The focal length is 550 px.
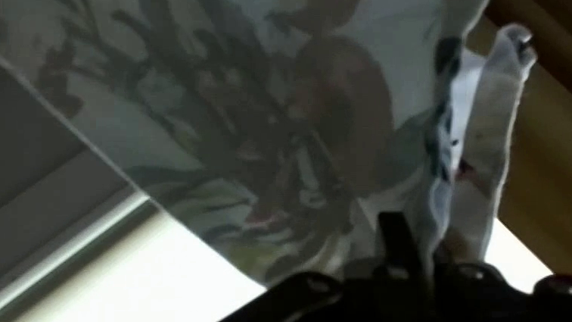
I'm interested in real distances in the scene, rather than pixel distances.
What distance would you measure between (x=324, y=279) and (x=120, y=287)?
1038 millimetres

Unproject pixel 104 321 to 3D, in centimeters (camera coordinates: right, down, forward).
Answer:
(-34.7, 30.7, 105.6)

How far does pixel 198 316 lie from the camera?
1.061 metres

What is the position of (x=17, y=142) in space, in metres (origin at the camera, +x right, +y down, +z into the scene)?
(-0.588, -0.040, 1.234)

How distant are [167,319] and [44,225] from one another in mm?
330

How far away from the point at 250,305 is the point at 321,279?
18 mm

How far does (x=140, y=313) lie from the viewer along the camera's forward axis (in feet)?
3.478

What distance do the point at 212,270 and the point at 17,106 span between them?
600 mm

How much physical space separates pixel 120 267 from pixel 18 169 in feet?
1.075

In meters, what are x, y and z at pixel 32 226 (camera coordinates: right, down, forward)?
(-0.519, 0.134, 1.145)

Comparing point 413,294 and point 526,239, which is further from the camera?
point 526,239

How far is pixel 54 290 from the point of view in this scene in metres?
1.084

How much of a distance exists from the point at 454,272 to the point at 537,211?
3.047ft

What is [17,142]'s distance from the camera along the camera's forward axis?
123.2cm

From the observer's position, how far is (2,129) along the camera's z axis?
4.092 ft

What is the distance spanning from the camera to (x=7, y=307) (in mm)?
1072

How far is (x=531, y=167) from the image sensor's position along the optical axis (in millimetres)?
964

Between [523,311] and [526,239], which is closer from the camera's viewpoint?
[523,311]

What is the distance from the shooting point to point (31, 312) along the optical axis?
1069 mm

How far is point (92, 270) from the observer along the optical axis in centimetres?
109.9
